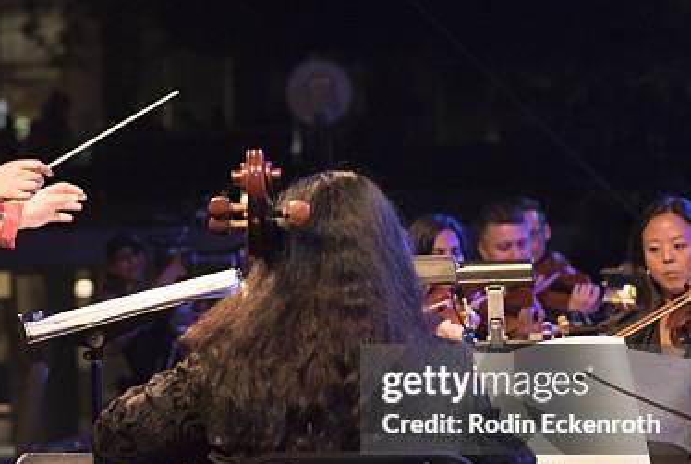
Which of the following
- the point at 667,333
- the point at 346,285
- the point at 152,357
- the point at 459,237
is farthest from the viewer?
the point at 152,357

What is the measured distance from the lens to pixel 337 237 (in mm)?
5111

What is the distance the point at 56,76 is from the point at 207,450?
57.5 ft

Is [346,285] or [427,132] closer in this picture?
[346,285]

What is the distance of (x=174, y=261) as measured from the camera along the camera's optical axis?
46.1 ft

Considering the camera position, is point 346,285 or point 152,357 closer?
point 346,285

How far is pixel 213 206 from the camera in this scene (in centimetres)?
538

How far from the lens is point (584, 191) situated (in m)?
19.5

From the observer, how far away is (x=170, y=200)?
69.4ft

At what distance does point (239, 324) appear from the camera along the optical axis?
16.5 ft

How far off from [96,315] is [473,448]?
3.94ft

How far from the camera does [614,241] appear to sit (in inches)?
736

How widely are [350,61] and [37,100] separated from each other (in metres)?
2.65

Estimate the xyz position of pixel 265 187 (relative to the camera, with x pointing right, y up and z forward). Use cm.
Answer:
(-12, 7, 513)

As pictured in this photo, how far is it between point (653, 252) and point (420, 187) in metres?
11.8

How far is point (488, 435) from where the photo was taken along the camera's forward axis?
17.1ft

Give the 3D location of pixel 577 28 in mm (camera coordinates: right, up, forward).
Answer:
(1338, 1173, 19339)

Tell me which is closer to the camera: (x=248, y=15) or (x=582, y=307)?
(x=582, y=307)

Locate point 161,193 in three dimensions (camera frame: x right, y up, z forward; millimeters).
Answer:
(-1168, 247, 21216)

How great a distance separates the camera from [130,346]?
1390 centimetres

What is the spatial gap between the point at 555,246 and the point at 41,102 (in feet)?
15.4

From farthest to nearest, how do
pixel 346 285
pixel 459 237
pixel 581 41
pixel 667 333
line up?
pixel 581 41 > pixel 459 237 > pixel 667 333 > pixel 346 285

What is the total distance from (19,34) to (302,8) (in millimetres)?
2586
